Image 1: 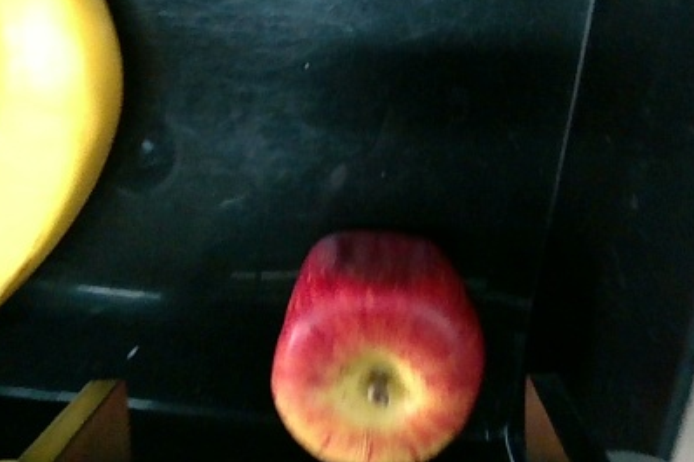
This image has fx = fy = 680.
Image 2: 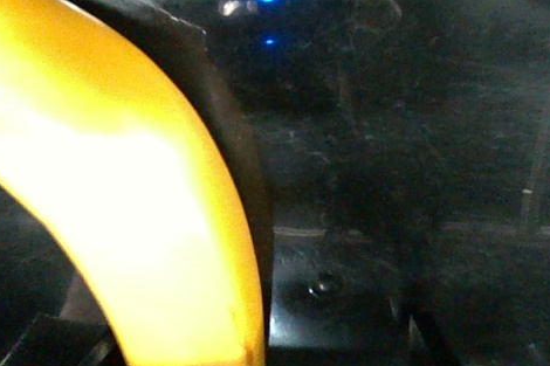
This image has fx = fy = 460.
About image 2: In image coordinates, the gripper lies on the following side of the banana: right.
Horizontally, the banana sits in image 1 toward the left.
